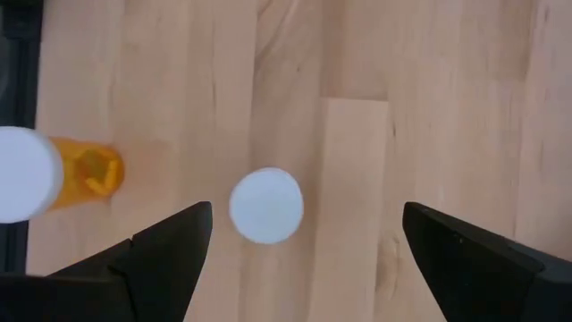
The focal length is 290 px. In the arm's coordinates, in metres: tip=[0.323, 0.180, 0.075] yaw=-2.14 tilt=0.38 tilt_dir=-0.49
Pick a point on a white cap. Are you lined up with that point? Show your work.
White cap: pixel (54, 174)
Spot straight below the gripper: (309, 205)
Offset right in the picture ~ -0.118 m
Offset up in the picture ~ 0.014 m
Picture right, in the arm's axes = (cos(yaw), sin(yaw)) = (cos(-2.14), sin(-2.14)) = (-0.539, -0.842)
Picture up, in the arm's axes = (-sin(yaw), cos(yaw)) = (0.842, -0.539)
Move = offset right * picture right + offset up * picture up = -0.118 * (-0.539, -0.842) + 0.014 * (0.842, -0.539) = (0.075, 0.092) m
New position = tip + move = (0.323, 0.180) + (0.075, 0.092) = (0.398, 0.272) m
Length of the move = sqrt(0.075**2 + 0.092**2) = 0.119 m
Lined up (within 0.02 m)? 0.119 >= 0.02, so no
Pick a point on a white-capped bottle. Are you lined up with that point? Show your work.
White-capped bottle: pixel (266, 205)
Spot straight below the gripper: (309, 205)
Offset right in the picture ~ -0.019 m
Offset up in the picture ~ 0.000 m
Picture right, in the arm's axes = (cos(yaw), sin(yaw)) = (cos(-2.14), sin(-2.14)) = (-0.539, -0.842)
Picture up, in the arm's axes = (-sin(yaw), cos(yaw)) = (0.842, -0.539)
Move = offset right * picture right + offset up * picture up = -0.019 * (-0.539, -0.842) + 0.000 * (0.842, -0.539) = (0.010, 0.016) m
New position = tip + move = (0.323, 0.180) + (0.010, 0.016) = (0.333, 0.196) m
Length of the move = sqrt(0.010**2 + 0.016**2) = 0.019 m
Lined up (within 0.02 m)? 0.019 < 0.02, so yes
